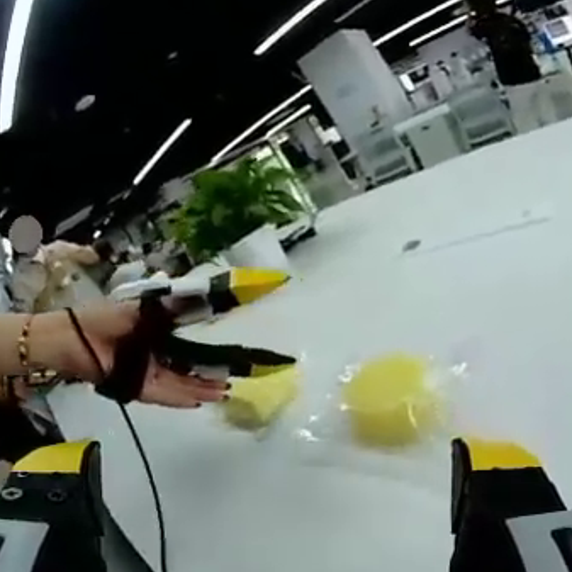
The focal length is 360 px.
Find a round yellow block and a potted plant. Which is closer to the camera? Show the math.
Round yellow block: at (392, 404), depth: about 25.6 cm
Potted plant: at (241, 201), depth: about 86.3 cm
Compare the depths: 25.6 < 86.3
Closer to the camera: round yellow block
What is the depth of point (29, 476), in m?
0.07
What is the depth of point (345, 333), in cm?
47.5
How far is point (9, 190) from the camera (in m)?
3.36
